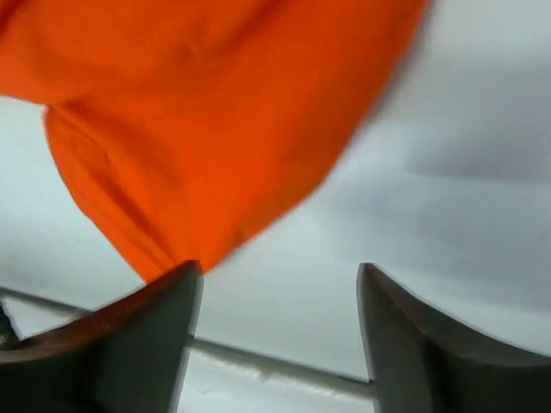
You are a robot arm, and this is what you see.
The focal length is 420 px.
What depth does the camera see pixel x=42, y=238 at in centimeters? Return JSON. Answer: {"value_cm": 33}
What depth does the camera see pixel x=249, y=184 at in centimeters? Return JSON. Answer: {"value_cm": 20}
What depth does the camera see pixel x=322, y=374 at in centimeters? Return JSON. Answer: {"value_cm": 27}
What depth does the camera see pixel x=235, y=212 at in centimeters? Return JSON. Answer: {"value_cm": 21}
What depth does the camera see pixel x=351, y=10 at in centimeters? Return JSON. Answer: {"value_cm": 15}
What depth does the camera see pixel x=399, y=357 at in centimeters? Return JSON. Answer: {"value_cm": 9}
